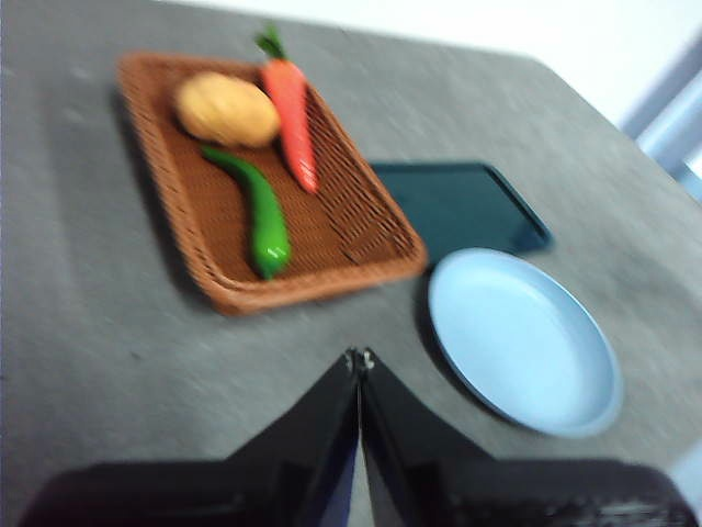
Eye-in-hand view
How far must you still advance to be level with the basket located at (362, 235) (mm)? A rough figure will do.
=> 317 mm
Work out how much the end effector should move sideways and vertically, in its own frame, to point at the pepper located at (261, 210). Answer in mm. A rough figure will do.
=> left: 80 mm; down: 30 mm
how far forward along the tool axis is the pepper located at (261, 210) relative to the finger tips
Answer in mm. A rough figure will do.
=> 283 mm
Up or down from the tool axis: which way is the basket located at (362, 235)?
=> down
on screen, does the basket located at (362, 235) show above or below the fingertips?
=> above
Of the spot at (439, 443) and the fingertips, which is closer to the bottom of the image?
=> the spot at (439, 443)
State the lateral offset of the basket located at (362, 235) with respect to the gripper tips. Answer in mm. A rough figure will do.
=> right: 3 mm
